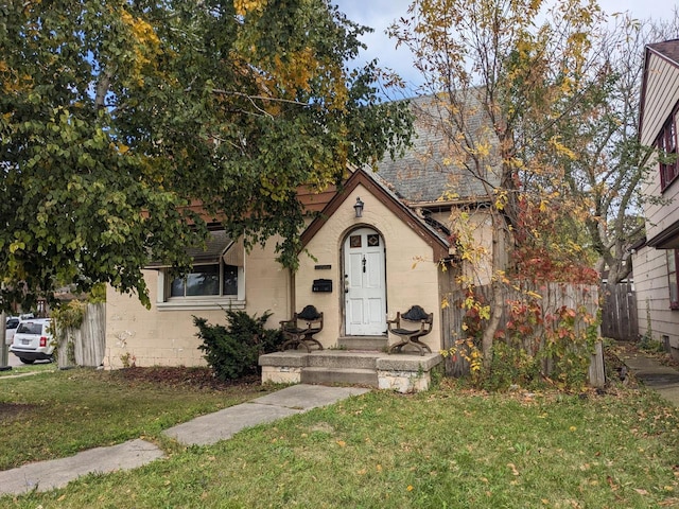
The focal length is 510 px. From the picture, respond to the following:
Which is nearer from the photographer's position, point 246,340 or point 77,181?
point 77,181

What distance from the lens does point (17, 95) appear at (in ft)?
18.8

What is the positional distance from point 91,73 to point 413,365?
632 centimetres

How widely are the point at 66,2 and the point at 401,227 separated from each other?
608cm

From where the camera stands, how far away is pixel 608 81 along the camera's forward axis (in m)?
12.8

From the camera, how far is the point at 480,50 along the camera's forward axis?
8945 millimetres

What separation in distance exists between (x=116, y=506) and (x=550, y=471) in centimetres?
360

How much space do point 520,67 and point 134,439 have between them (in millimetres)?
8289

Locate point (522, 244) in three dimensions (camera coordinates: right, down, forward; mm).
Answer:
(3594, -198, 9945)

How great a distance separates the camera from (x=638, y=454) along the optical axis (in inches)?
194

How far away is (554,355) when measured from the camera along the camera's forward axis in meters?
8.27

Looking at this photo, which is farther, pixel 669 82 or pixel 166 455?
pixel 669 82

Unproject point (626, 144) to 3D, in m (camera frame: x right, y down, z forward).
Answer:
(7.75, -2.97, 13.68)

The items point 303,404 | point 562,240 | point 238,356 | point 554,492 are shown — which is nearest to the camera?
point 554,492

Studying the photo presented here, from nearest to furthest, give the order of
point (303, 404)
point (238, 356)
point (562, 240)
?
point (303, 404)
point (238, 356)
point (562, 240)

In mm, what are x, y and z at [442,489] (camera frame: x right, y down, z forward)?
(829, 1884, 4059)

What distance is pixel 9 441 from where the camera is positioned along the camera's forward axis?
571 centimetres

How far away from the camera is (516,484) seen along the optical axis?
4203 millimetres

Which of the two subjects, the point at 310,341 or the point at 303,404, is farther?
the point at 310,341

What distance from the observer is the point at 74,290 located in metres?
6.66

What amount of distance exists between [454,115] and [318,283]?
13.2 ft

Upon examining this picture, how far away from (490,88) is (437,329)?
174 inches

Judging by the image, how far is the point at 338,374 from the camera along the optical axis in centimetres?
868
